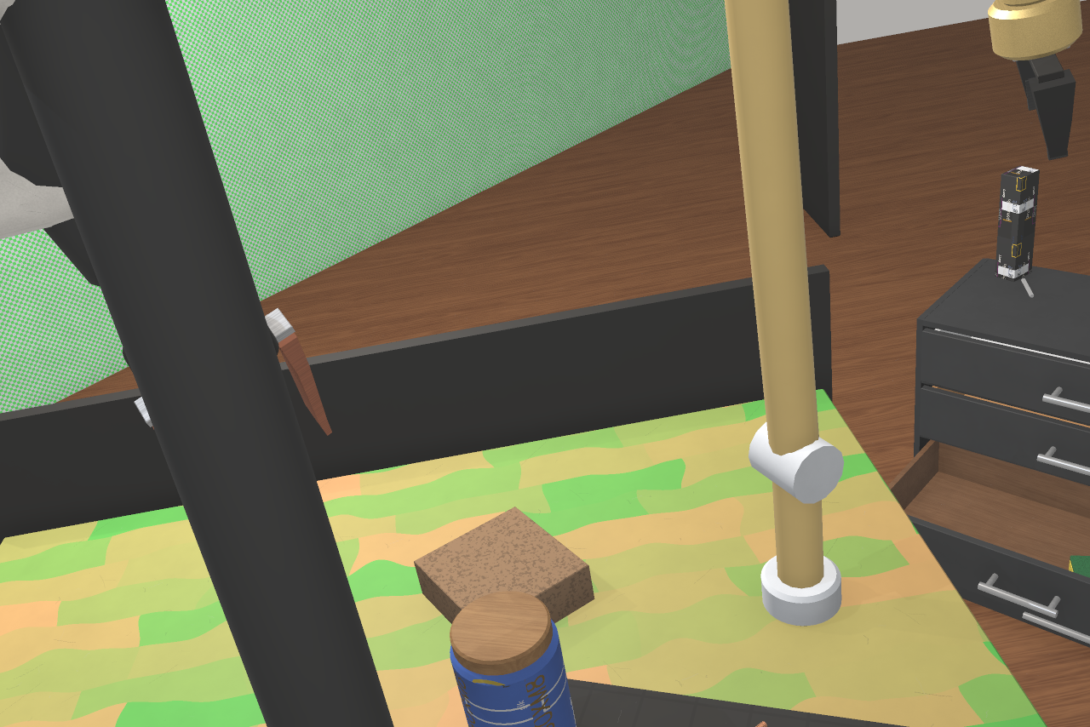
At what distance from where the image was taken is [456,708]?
0.92 m

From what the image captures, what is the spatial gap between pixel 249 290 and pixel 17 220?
0.574 feet

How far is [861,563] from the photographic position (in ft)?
3.29

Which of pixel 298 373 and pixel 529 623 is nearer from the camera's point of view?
pixel 298 373

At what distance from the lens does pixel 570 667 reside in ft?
3.09

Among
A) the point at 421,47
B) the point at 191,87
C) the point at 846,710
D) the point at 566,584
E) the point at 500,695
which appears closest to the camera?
the point at 191,87

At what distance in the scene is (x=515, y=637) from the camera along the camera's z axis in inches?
30.76

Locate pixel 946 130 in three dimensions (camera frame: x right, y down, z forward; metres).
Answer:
(1.454, -0.843, 3.783)

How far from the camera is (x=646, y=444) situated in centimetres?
123.2

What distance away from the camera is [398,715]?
925mm

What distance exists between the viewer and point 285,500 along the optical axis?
1.238ft

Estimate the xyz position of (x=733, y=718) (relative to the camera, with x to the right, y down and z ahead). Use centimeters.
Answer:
(15.6, 29.4, 86.3)

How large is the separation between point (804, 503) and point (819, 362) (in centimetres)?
42.0

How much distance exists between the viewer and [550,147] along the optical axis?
4197 millimetres

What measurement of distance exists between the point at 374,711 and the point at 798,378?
50.1cm

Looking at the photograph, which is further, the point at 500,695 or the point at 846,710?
the point at 846,710

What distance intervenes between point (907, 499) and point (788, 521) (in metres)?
0.86
